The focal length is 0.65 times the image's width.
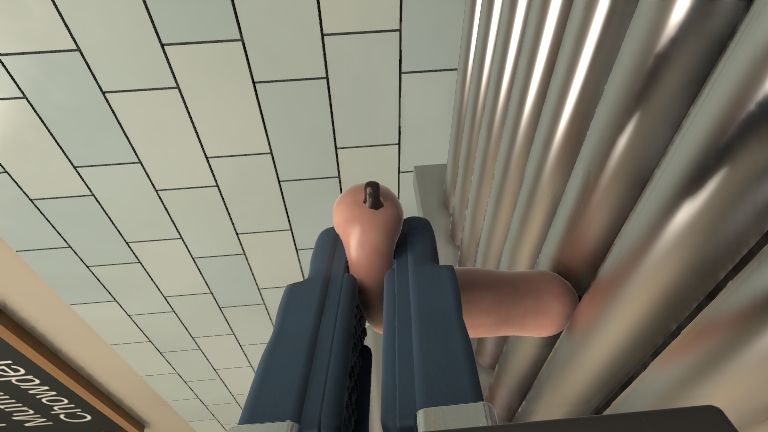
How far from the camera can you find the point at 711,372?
4.17 inches

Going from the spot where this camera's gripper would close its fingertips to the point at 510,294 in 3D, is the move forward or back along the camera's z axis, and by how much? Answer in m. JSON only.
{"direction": "forward", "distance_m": 0.021}

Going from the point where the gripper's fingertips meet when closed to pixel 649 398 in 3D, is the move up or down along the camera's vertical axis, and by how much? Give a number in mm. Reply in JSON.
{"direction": "down", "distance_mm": 33}

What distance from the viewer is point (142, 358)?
1.002 m

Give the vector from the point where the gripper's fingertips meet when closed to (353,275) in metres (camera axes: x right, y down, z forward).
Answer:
(-0.006, 0.001, -0.029)

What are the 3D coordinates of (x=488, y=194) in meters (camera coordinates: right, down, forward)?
(0.063, -0.013, 0.305)

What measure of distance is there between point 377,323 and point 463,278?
45 mm

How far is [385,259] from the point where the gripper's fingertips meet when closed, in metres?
0.032

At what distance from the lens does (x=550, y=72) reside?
19.8 cm

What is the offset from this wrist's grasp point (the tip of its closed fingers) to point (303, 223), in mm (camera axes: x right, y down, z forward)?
(-114, -3, 568)

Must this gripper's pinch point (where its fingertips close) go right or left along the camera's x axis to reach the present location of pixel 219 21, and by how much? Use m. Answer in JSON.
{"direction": "left", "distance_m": 0.155}

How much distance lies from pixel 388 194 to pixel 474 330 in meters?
0.070

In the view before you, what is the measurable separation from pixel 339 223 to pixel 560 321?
0.323 feet

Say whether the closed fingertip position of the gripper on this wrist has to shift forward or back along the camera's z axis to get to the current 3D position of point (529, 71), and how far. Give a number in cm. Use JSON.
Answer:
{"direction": "forward", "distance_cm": 5.0}

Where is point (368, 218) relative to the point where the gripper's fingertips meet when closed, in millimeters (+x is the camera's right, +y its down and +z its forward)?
(-3, -13, -32)

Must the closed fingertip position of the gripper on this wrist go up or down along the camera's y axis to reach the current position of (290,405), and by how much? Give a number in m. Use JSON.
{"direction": "down", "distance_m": 0.018}

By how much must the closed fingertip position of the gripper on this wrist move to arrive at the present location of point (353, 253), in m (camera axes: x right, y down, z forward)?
(-0.006, -0.005, -0.032)

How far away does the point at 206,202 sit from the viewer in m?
0.669

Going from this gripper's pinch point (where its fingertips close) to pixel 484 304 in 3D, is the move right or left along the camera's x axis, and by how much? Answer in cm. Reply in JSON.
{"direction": "right", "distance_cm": 3.5}

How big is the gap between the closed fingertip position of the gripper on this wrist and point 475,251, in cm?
20.9
